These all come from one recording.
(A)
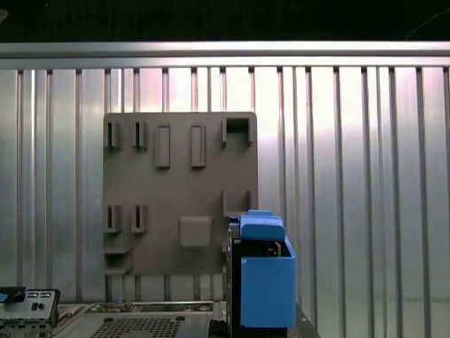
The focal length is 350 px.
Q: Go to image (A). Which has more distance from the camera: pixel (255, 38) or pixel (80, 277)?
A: pixel (255, 38)
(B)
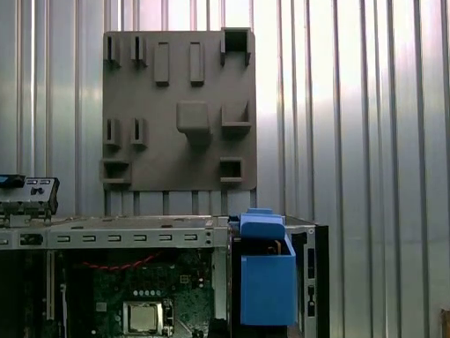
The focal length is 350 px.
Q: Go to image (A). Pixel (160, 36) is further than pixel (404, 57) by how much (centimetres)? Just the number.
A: 83.1
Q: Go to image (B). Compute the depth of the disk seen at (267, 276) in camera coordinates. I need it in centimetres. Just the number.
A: 11.9
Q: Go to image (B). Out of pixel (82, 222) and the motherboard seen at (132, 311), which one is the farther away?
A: motherboard seen at (132, 311)
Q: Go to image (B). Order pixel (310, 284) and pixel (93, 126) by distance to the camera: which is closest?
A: pixel (310, 284)
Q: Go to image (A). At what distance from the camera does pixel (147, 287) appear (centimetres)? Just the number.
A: 46.4
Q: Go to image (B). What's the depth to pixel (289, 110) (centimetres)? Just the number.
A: 48.7
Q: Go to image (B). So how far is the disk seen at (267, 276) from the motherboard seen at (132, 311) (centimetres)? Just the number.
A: 37.7
